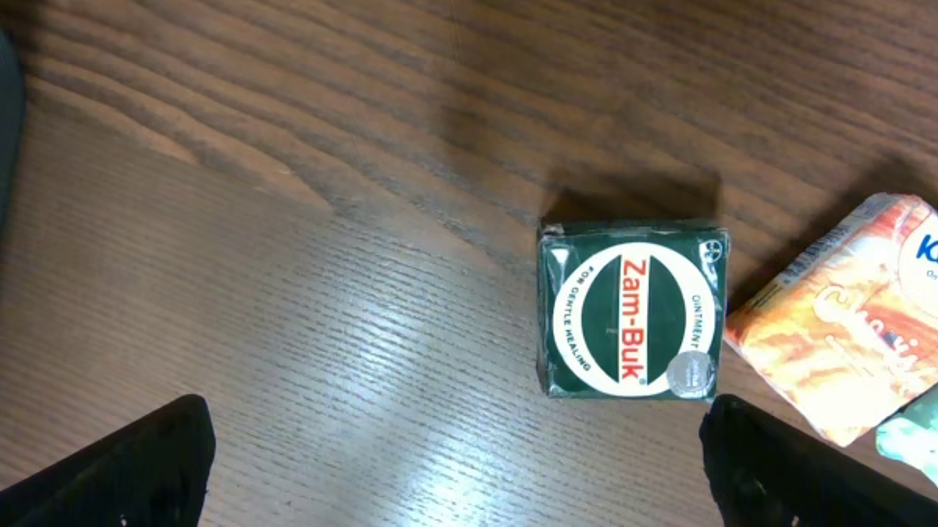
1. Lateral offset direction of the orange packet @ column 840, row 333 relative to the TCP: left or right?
right
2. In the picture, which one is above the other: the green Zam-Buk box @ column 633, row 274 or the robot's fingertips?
the green Zam-Buk box @ column 633, row 274
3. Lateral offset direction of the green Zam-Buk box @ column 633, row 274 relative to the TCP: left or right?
right
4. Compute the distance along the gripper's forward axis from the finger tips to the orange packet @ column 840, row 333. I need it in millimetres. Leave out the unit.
66
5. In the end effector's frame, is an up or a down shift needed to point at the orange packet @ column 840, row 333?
down
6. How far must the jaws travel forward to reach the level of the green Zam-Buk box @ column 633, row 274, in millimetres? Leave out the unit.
80
